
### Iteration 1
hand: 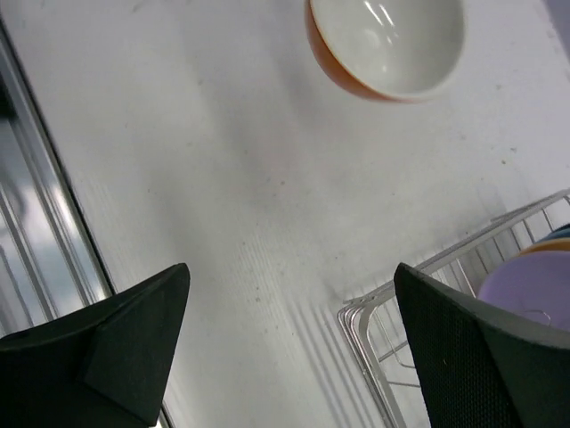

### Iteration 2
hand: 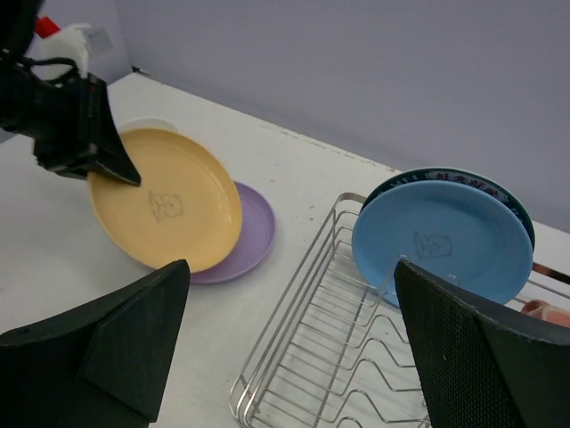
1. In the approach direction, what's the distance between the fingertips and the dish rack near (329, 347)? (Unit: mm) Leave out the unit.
74
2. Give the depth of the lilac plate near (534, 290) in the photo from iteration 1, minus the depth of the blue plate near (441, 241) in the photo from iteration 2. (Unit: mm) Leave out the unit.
-75
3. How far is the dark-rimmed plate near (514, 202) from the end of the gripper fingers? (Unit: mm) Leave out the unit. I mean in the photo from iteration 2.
309
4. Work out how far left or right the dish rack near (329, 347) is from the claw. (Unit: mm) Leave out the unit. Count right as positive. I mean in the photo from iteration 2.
48
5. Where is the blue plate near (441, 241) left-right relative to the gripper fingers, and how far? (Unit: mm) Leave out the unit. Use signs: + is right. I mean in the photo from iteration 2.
179
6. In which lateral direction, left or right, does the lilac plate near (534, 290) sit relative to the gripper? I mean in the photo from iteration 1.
right
